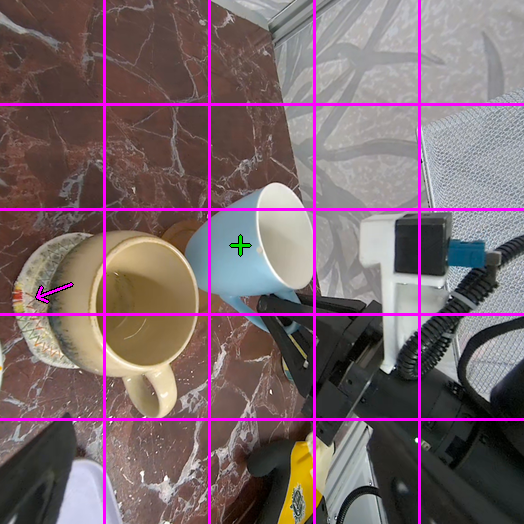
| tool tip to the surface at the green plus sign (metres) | 0.155 |
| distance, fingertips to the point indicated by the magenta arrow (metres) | 0.206 |
